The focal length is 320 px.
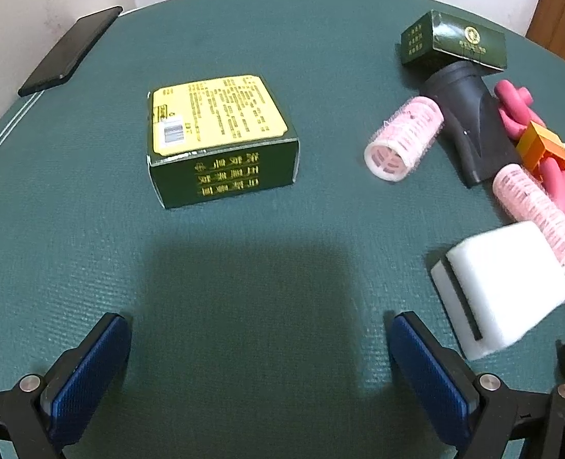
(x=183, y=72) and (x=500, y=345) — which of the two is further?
(x=183, y=72)

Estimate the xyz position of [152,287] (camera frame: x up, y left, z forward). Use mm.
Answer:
(-25, 55, 127)

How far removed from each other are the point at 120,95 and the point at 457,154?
246 millimetres

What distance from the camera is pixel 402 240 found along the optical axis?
0.146m

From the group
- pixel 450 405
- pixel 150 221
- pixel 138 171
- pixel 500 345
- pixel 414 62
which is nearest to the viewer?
pixel 450 405

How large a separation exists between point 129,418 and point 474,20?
0.436 m

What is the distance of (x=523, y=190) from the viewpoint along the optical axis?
13.7 centimetres

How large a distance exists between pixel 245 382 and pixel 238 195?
0.284 ft

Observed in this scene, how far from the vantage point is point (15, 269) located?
123 mm

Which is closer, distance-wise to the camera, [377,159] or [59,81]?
[377,159]

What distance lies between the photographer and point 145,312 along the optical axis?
0.120 m

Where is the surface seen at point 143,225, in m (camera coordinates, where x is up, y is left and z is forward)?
(0.002, 0.068, 0.143)

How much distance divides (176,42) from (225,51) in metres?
0.053

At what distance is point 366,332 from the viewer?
0.399 feet

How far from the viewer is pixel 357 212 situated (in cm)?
15.3

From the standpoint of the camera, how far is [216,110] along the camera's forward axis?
0.139 metres

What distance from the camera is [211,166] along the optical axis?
130mm

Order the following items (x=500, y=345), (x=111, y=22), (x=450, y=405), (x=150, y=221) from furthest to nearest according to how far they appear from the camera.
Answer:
(x=111, y=22) > (x=150, y=221) > (x=500, y=345) > (x=450, y=405)

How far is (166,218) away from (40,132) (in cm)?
15.8

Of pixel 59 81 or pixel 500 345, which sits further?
pixel 59 81

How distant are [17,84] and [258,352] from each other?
349mm

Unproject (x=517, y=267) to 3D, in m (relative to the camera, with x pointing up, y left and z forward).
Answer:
(-0.016, -0.098, 0.104)

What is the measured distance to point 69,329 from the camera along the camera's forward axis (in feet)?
0.365
